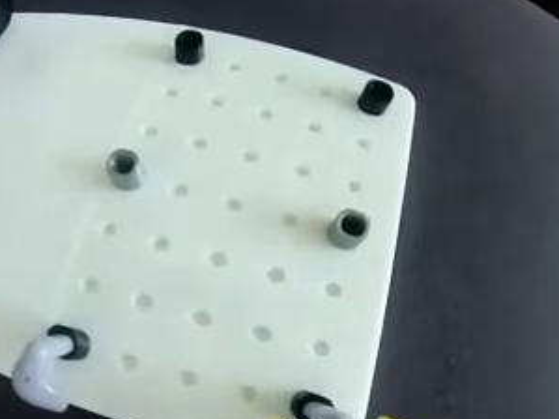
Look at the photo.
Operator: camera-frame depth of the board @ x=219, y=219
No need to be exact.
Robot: Around 5 inches.
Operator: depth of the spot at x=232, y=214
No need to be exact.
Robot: Around 5 inches.
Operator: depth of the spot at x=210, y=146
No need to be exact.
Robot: Around 6 inches.
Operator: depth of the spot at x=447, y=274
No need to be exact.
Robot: Around 6 inches.
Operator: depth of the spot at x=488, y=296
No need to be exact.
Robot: Around 6 inches.
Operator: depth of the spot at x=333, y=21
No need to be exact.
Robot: Around 8 inches.
